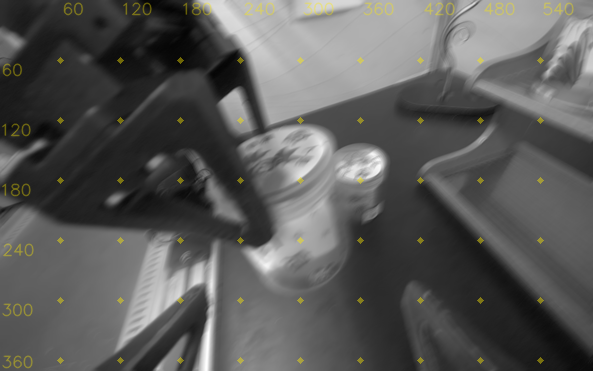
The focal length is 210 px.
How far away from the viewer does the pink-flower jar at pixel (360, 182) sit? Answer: Somewhere near 11.4 in.
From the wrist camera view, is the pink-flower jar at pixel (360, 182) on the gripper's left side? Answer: no
